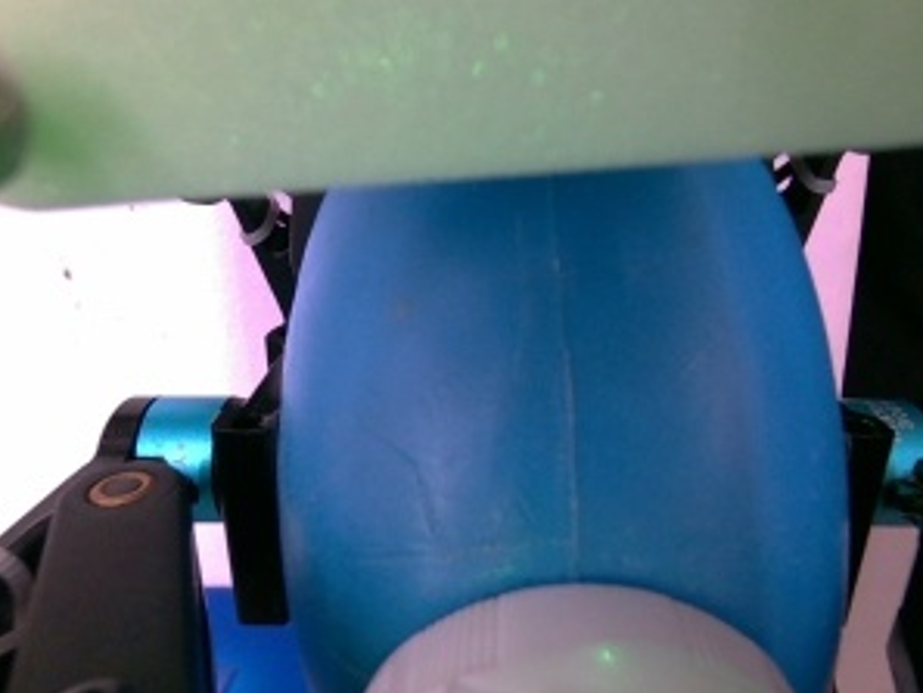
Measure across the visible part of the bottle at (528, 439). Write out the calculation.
True size ≈ 5.7 cm
Edge pixels: (281, 439), (840, 439)
Size in the image = 840 - 281 = 559 px
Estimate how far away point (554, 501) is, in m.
0.06
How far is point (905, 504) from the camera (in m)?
0.08
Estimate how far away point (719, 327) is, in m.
0.06
